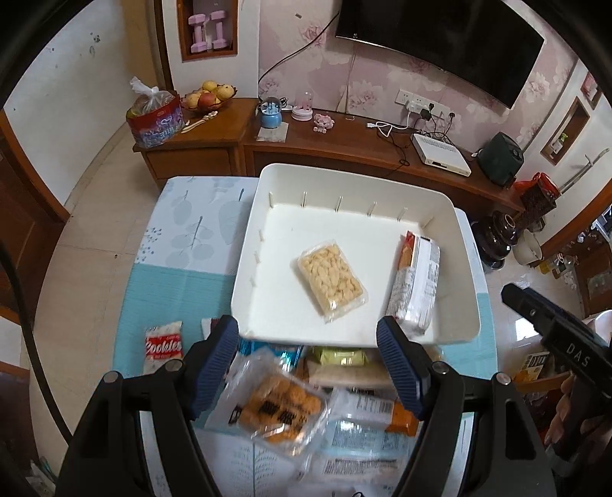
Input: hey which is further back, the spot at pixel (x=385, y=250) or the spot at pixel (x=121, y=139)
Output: The spot at pixel (x=121, y=139) lies farther out.
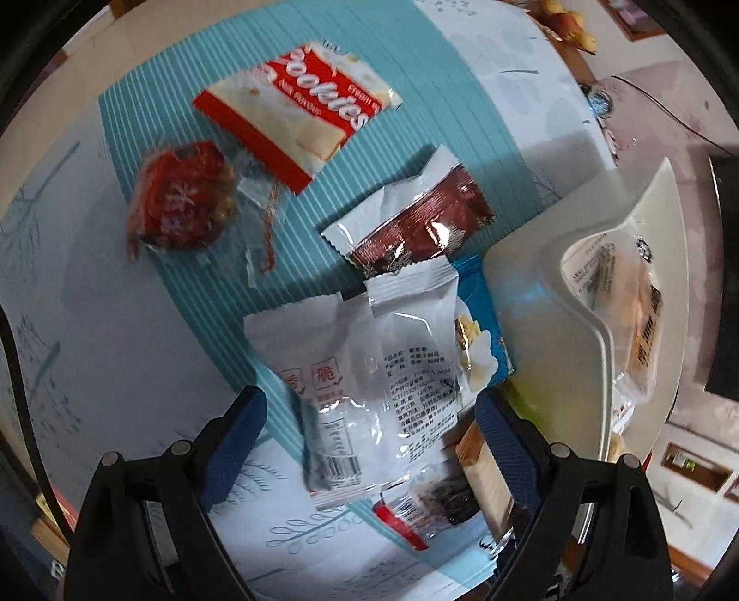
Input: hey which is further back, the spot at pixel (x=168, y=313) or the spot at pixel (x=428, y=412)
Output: The spot at pixel (x=428, y=412) lies farther out.
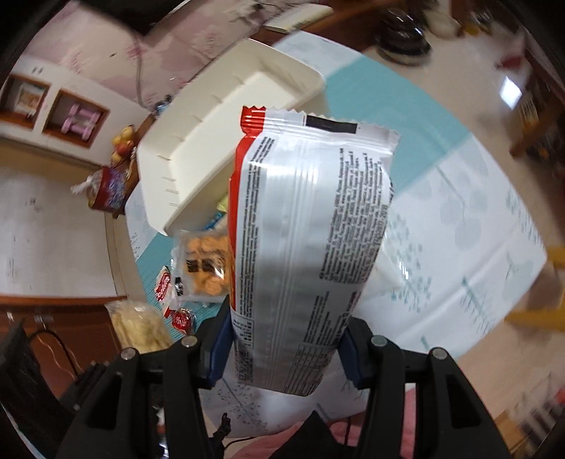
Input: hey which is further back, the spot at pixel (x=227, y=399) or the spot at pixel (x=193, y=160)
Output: The spot at pixel (x=193, y=160) lies farther out.
